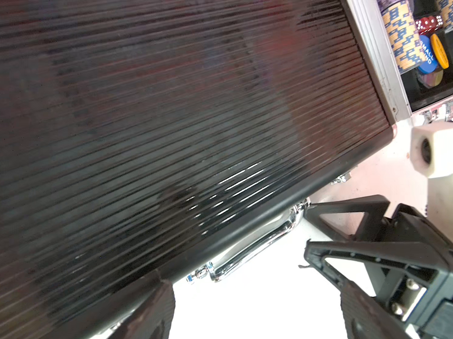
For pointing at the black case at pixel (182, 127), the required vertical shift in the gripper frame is up.
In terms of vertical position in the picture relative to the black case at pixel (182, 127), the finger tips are further down.
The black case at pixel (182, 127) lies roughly 9 centimetres from the fingertips.
